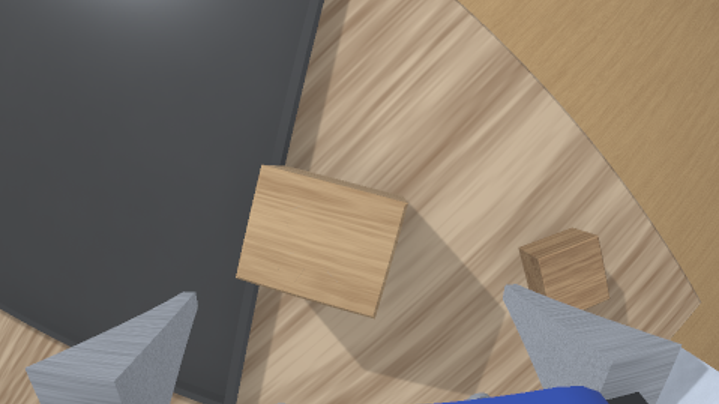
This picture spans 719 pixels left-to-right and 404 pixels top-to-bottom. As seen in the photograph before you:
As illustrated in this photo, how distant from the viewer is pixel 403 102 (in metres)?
0.224

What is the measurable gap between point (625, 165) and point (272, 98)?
45.32 inches

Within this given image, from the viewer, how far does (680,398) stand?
0.303 metres

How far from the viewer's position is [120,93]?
0.754 feet

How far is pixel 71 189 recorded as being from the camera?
0.236m

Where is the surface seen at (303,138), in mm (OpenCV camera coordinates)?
(-29, -33, 228)

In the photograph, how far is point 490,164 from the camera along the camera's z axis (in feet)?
0.732

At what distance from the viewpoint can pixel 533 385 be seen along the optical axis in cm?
22.9

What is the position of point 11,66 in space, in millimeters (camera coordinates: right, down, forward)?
(-249, -100, 234)

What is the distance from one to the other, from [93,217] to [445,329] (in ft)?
0.723

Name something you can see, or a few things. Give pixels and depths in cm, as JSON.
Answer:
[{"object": "block", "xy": [321, 239], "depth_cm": 17.6}, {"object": "cube", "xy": [566, 268], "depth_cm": 19.1}, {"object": "tray", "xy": [123, 129], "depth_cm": 23.1}]

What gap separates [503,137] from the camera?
0.727 feet

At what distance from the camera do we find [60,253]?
0.239 meters

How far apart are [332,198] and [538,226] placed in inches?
4.69
